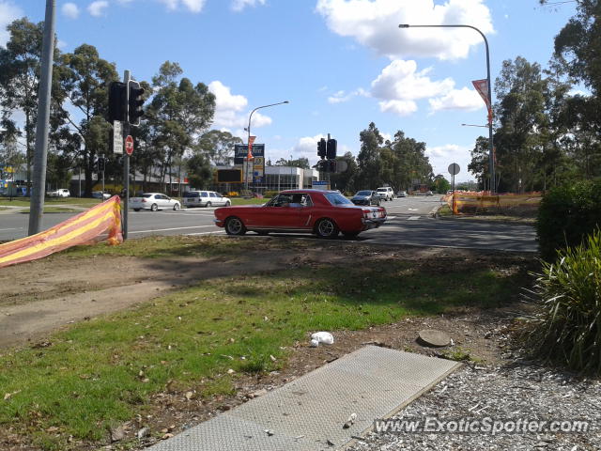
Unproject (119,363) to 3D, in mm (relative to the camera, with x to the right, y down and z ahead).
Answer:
(-1586, 1207, 4609)

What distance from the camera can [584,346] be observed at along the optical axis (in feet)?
15.3

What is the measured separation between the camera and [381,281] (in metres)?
8.50

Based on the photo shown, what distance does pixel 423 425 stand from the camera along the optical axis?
358 cm

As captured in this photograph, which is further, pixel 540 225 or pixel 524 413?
pixel 540 225

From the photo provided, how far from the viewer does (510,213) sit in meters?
31.8

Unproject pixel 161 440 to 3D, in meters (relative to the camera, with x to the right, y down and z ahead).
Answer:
(-0.90, 1.39, 3.41)

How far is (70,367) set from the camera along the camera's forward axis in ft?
14.6

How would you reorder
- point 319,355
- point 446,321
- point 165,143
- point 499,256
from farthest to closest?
point 165,143 > point 499,256 > point 446,321 > point 319,355

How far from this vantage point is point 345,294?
770cm

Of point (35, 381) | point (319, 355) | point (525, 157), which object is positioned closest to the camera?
point (35, 381)

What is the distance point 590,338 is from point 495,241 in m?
11.1

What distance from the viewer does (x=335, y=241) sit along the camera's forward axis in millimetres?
14070

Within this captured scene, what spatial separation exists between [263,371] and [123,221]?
10.3m

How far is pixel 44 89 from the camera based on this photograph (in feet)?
38.9

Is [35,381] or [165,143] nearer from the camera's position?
[35,381]

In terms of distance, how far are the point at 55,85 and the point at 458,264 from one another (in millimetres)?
56239

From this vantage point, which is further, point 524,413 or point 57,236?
point 57,236

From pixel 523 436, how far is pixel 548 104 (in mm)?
51144

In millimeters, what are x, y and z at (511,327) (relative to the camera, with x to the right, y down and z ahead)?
(2392, 1156, 5961)

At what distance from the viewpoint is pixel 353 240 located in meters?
14.8

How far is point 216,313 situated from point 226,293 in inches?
45.7

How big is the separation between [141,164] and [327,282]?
6059 cm
